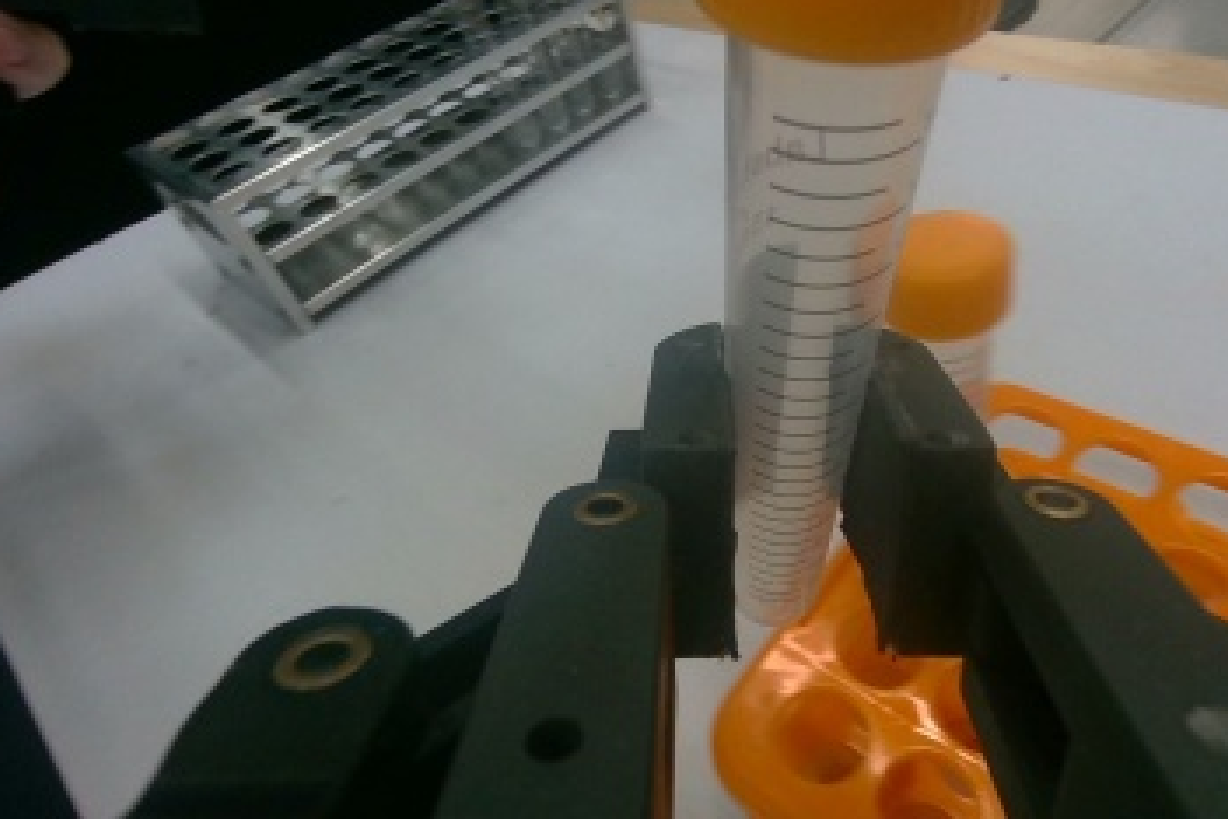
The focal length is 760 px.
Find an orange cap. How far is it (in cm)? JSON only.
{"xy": [949, 292], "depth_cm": 11.0}
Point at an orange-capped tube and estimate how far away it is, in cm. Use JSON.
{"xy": [841, 40], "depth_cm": 5.2}
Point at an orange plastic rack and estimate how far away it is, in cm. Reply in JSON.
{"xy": [848, 740], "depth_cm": 14.9}
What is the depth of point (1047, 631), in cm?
6.1
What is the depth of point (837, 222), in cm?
6.5
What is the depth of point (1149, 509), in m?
0.169
